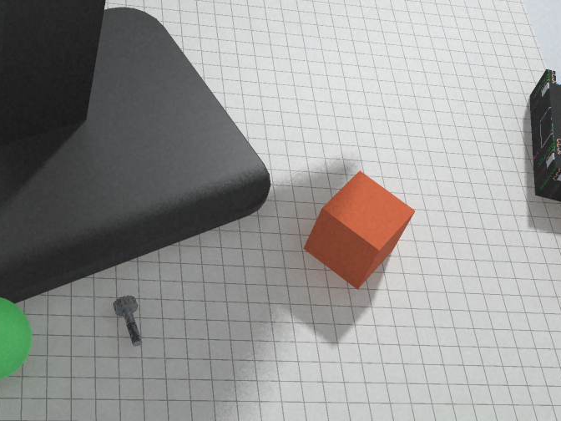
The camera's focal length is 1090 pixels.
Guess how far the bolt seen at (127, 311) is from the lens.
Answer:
Around 0.548 meters
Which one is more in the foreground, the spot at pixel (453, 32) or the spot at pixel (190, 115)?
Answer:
The spot at pixel (190, 115)
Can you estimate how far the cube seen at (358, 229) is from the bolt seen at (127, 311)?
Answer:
Around 0.130 meters
